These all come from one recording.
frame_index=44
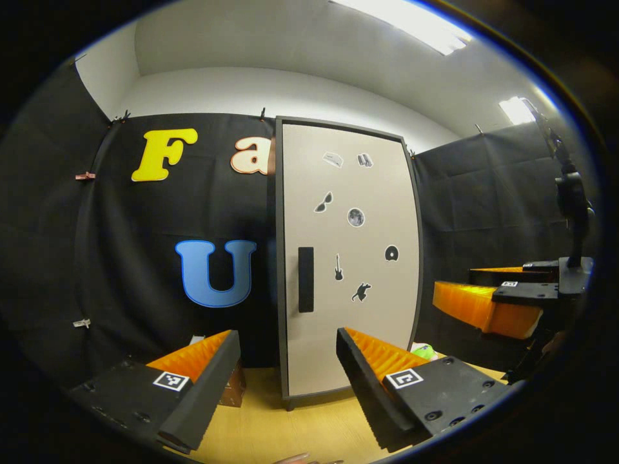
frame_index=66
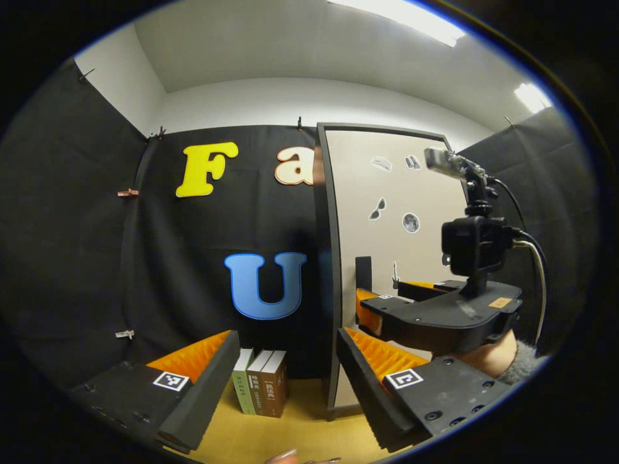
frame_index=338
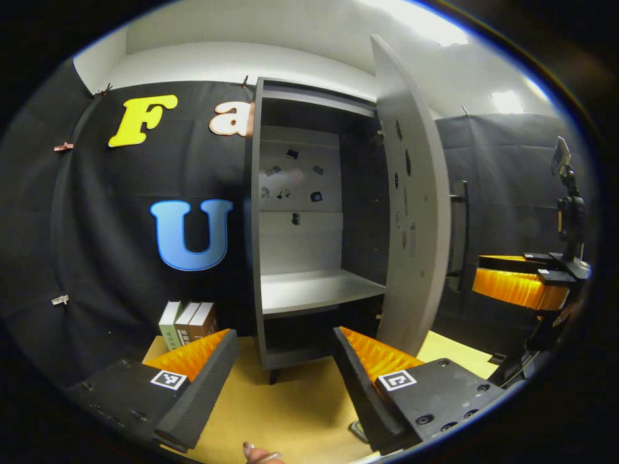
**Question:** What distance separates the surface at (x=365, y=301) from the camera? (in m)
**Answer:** 0.619 m

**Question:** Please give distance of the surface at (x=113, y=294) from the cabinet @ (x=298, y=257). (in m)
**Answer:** 0.780 m

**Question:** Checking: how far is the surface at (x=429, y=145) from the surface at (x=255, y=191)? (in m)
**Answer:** 0.394 m

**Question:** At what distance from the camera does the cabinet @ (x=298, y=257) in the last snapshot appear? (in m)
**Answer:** 0.737 m

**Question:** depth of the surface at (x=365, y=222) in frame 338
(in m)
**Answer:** 0.657 m

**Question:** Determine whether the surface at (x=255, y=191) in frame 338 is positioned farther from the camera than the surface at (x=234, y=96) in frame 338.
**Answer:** Nope

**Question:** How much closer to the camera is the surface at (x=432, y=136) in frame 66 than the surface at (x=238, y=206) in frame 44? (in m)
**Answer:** 0.340 m

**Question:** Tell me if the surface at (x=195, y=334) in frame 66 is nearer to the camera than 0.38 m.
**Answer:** Nope

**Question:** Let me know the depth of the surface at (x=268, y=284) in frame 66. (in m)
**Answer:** 0.736 m

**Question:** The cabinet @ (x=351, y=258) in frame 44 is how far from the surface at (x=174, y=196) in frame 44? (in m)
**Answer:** 0.679 m

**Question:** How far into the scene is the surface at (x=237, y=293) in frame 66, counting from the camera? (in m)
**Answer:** 0.701 m

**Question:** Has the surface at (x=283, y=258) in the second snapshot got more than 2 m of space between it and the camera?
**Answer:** Nope

